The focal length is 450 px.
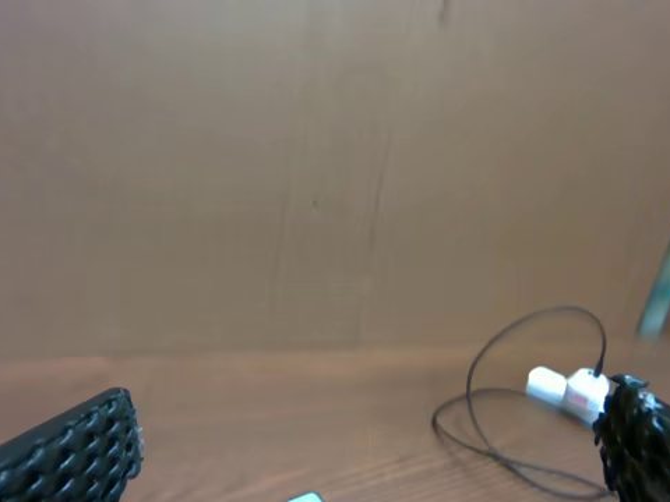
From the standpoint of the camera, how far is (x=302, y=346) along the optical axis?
72.1cm

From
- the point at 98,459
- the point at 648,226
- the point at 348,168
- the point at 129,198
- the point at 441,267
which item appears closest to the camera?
the point at 98,459

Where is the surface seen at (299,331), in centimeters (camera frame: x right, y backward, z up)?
(-5.5, -71.4, -12.5)

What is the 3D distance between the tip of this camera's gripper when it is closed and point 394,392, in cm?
56.5

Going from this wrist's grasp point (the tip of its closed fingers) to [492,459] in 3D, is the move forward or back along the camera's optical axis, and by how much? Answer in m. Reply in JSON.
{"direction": "forward", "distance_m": 0.427}

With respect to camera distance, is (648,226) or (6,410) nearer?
(6,410)

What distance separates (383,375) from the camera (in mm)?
670

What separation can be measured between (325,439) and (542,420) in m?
0.310

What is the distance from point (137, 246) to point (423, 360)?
45.8 cm

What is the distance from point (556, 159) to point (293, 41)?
19.05 inches

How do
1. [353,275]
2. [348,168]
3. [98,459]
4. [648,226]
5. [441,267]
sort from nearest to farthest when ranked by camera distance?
[98,459], [348,168], [353,275], [441,267], [648,226]

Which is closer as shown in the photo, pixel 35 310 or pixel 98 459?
pixel 98 459

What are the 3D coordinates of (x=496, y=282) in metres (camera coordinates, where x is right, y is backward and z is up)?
(0.291, -0.805, -0.057)

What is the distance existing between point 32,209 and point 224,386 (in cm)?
31.6

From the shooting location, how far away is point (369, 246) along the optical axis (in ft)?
2.322

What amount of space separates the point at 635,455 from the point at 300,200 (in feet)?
1.946

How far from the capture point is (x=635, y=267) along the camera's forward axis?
0.906 metres

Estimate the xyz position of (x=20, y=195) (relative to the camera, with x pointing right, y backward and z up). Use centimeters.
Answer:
(-37.0, -54.8, 6.5)

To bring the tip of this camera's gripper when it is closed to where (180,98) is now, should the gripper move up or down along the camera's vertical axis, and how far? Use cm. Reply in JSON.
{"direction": "up", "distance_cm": 22.3}

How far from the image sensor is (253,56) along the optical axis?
22.73 inches

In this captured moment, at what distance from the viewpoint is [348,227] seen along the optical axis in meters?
0.688

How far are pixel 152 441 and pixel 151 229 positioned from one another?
0.262 m

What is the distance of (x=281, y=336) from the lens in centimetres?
70.7

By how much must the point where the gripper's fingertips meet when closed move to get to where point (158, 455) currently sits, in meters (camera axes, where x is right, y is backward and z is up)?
(-0.184, -0.376, -0.176)

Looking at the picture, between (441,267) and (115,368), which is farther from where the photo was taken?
(441,267)

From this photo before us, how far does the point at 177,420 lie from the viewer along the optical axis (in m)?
0.525

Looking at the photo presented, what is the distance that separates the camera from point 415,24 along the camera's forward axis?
62.4 centimetres
